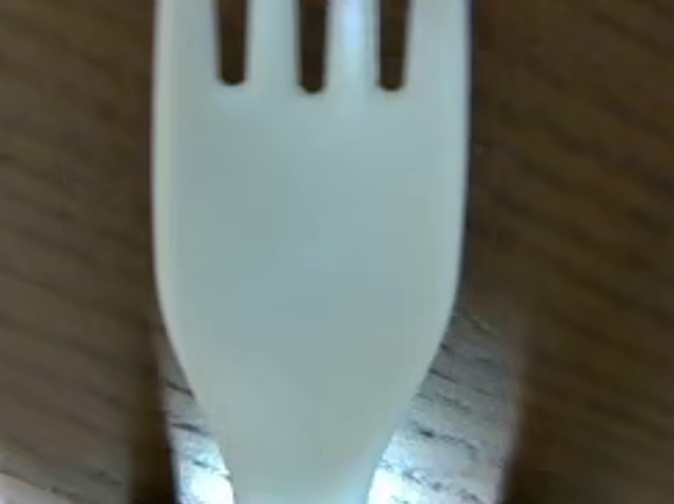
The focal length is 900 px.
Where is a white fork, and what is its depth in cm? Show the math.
Location: (306, 178)
Edges: (157, 242), (459, 249)
Size in the image = sqrt((459 - 157)^2 + (249 - 242)^2) = 302 px
Real size ≈ 2.5 cm
Depth = focal length * real size / size in the image = 900 * 2.5 / 302 = 7.5 cm
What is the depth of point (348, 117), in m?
0.071
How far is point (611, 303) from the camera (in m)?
0.085
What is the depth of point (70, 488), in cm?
9.3
